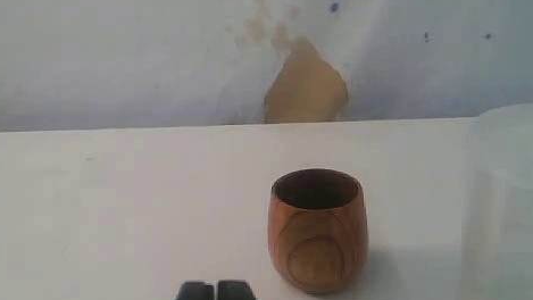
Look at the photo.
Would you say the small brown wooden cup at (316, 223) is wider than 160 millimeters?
No.
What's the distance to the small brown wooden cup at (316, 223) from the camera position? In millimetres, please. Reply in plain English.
The small brown wooden cup at (316, 223) sits about 388 millimeters away.
